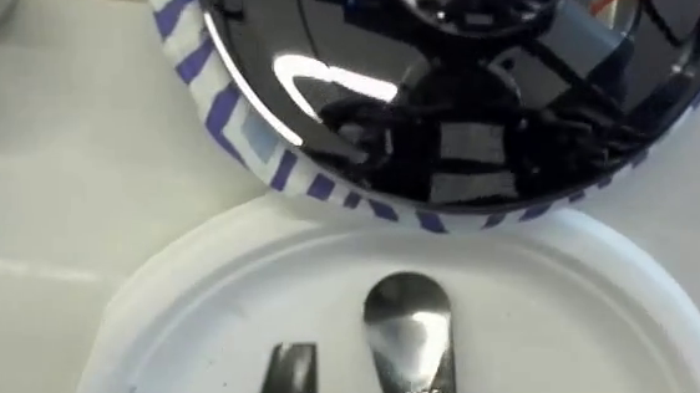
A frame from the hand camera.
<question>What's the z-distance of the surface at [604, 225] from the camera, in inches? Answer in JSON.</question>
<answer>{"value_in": 10.9}</answer>
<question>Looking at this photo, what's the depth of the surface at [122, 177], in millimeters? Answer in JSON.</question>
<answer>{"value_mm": 280}</answer>
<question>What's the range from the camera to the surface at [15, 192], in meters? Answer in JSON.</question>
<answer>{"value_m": 0.283}</answer>
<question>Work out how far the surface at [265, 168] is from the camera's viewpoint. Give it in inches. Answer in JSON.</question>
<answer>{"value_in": 9.1}</answer>
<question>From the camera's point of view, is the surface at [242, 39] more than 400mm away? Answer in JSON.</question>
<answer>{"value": false}</answer>
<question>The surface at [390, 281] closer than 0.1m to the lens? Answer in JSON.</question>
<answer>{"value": false}</answer>
